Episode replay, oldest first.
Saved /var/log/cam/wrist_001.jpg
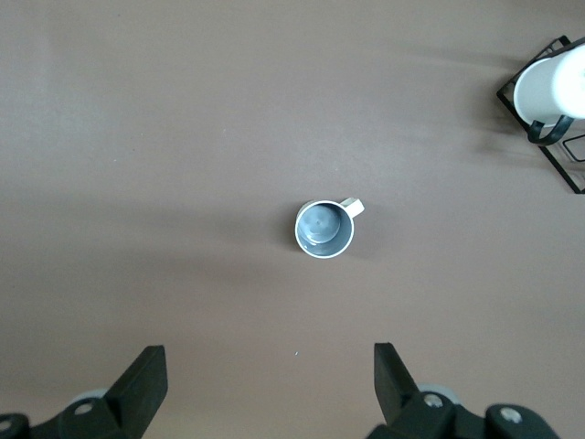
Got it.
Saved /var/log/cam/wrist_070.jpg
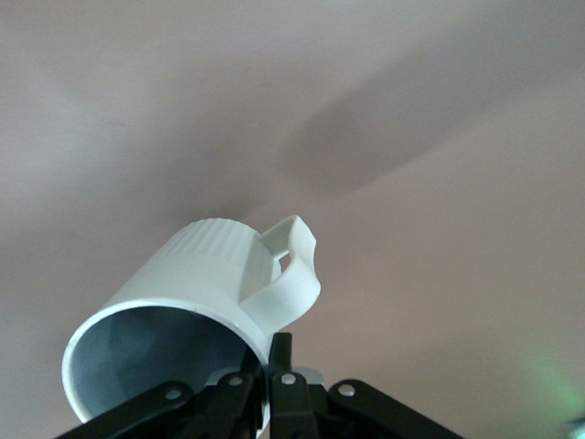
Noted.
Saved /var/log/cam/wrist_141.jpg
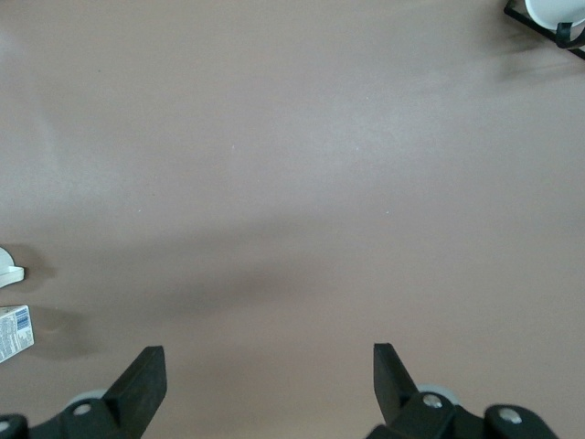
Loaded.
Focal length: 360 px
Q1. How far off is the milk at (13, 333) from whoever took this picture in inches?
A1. ~22.9 inches

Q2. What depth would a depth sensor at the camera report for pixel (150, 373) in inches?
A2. ~5.3 inches

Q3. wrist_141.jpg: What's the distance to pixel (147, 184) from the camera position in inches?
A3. ~22.7 inches

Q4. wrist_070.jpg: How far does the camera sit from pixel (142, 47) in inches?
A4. ~11.1 inches

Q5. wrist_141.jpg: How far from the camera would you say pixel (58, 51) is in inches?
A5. ~21.8 inches

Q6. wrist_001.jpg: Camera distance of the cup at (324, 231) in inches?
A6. ~23.0 inches

